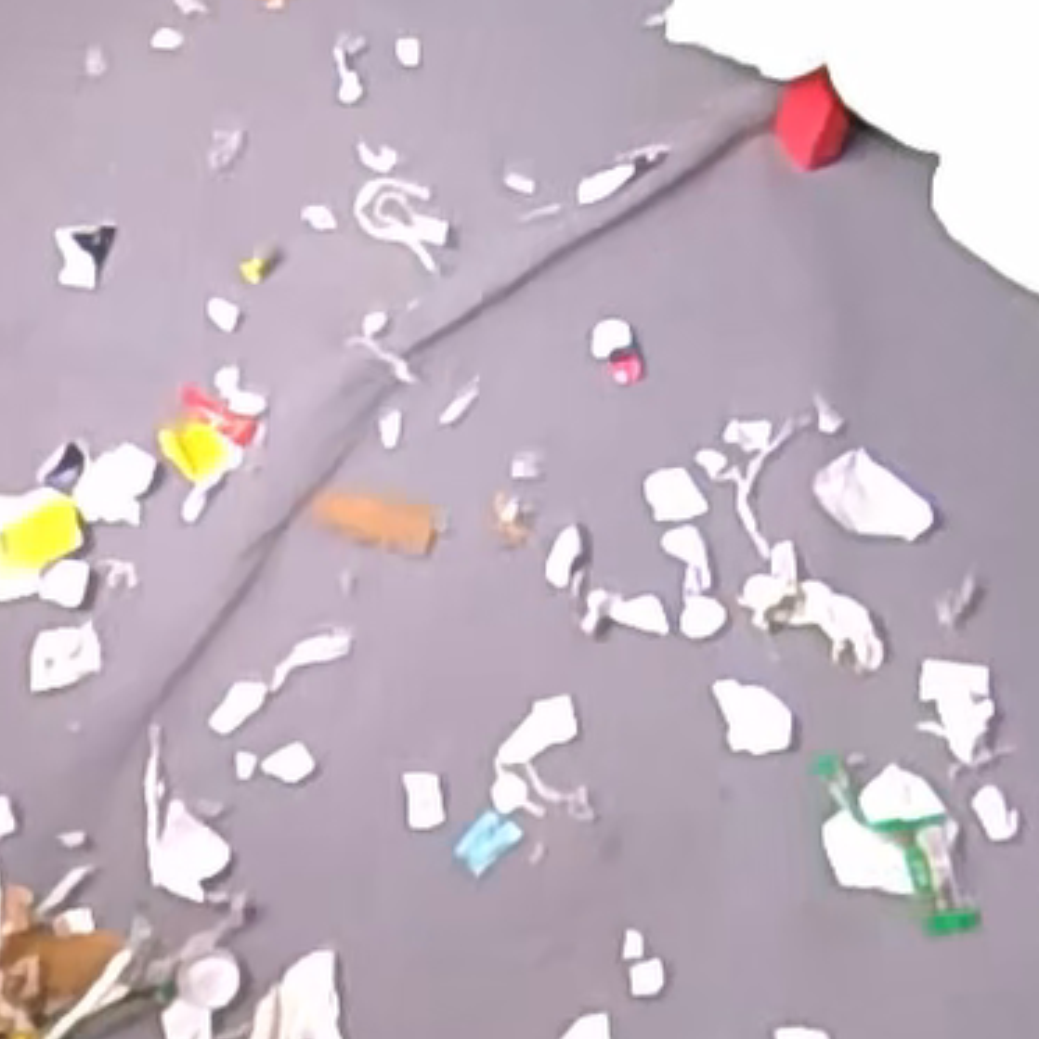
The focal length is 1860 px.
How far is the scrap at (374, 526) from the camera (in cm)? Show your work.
Edges: (310, 504), (438, 534)
Real size ≈ 10.2 cm
Size in pixels = √((438 - 310)² + (534 - 504)²) = 131 px
Distance = focal length × real size / size in pixels = 1860 × 10.2 / 131 = 144.8 cm
